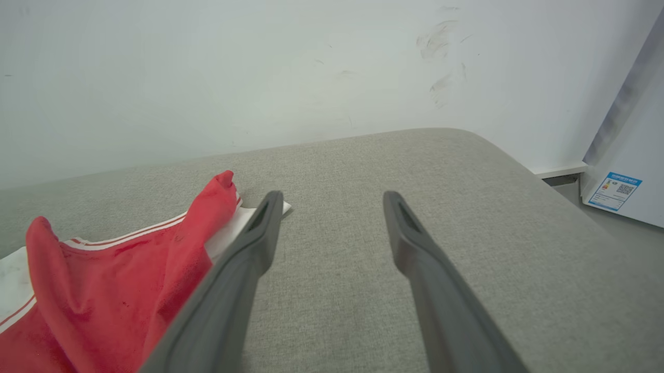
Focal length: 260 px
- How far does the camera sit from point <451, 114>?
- 23 inches.
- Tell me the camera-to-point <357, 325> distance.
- 7 inches.
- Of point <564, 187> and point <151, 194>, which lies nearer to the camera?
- Point <151, 194>.
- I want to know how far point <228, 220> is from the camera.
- 10 inches.
